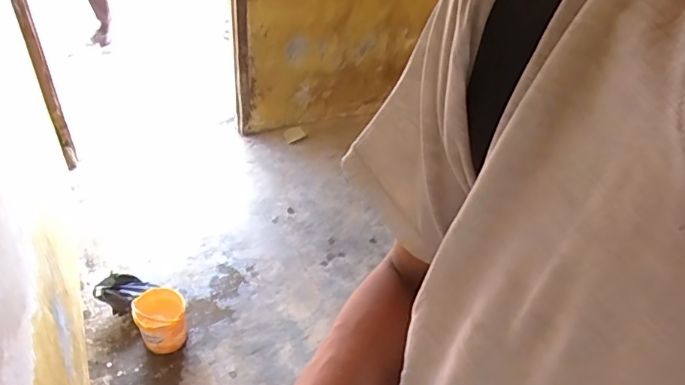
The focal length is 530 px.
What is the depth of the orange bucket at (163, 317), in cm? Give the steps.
Edges: (160, 286), (160, 354)
True size ≈ 21.8 cm
Size in pixels = 354 - 286 = 68 px
Distance from the camera = focal length * true size / size in pixels = 530 * 21.8 / 68 = 169.9 cm
